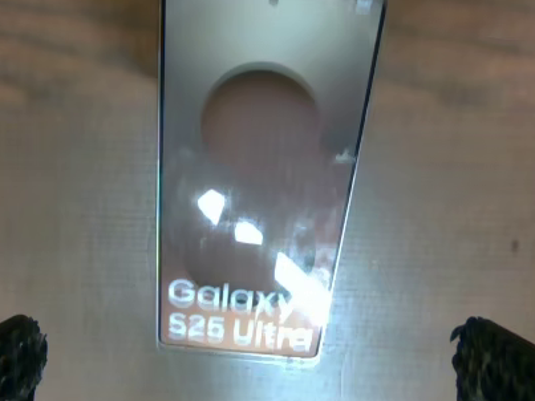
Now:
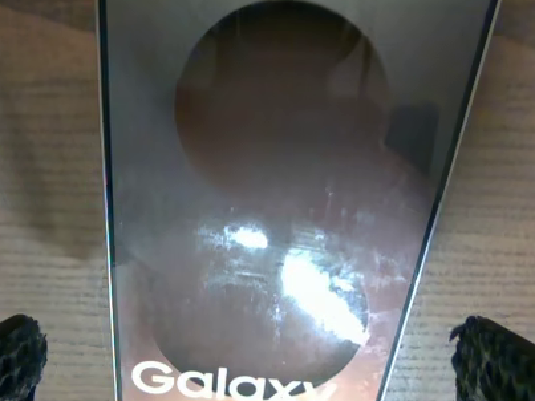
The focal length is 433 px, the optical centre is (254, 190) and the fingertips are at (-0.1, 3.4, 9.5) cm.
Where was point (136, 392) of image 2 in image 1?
[170, 301]
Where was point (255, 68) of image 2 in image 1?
[245, 105]
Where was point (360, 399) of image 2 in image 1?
[314, 306]
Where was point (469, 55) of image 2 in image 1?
[361, 100]
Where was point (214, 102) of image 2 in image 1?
[222, 123]
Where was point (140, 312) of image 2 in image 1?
[174, 249]
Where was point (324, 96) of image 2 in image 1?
[284, 122]
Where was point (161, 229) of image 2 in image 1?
[189, 196]
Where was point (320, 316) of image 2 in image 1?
[286, 252]
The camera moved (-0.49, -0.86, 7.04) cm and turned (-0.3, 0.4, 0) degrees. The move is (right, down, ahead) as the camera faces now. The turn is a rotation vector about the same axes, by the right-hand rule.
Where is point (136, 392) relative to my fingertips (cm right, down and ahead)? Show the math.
Same point in image 1: (170, 301)
Lens distortion: small
With the camera's turn undone = (170, 301) rotated by (0.3, -0.4, 0) degrees = (167, 299)
Parallax in y = 299 - 392 = -93 px
Pixels from centre = 299 - 190 = 109 px
Depth = (focal length · move down - pixels from centre · move ahead) / parallax = (433 · (-0.86) - 109 · 7.04) / (-93) = (-372.38 - 767.36) / (-93) = -1139.74 / (-93) = 12.3 cm
Right of the camera = (x - centre x) · depth / focal length = (136 - 254) · 12.3 / 433 = -3.4 cm
Down from the camera = (y - centre y) · depth / focal length = (392 - 190) · 12.3 / 433 = 5.7 cm
Offset = (right, down, depth) - fingertips = (-3.4, 5.7, 12.3) - (-0.1, 3.4, 9.5) = (-3.3, 2.3, 2.8) cm
Would closing now pinch that exact spot? no
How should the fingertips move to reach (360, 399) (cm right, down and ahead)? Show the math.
Same point in image 1: (314, 306)
Lens distortion: small
With the camera's turn undone = (314, 306) rotated by (0.3, -0.4, 0) degrees = (311, 303)
Parallax in y = 303 - 399 = -96 px
Pixels from centre = 303 - 190 = 113 px
Depth = (focal length · move down - pixels from centre · move ahead) / parallax = (433 · (-0.86) - 113 · 7.04) / (-96) = (-372.38 - 795.52) / (-96) = -1167.9 / (-96) = 12.2 cm
Right of the camera = (x - centre x) · depth / focal length = (360 - 254) · 12.2 / 433 = 3.0 cm
Down from the camera = (y - centre y) · depth / focal length = (399 - 190) · 12.2 / 433 = 5.9 cm
Offset = (right, down, depth) - fingertips = (3.0, 5.9, 12.2) - (-0.1, 3.4, 9.5) = (3.1, 2.5, 2.7) cm
Would closing now pinch that exact spot? no
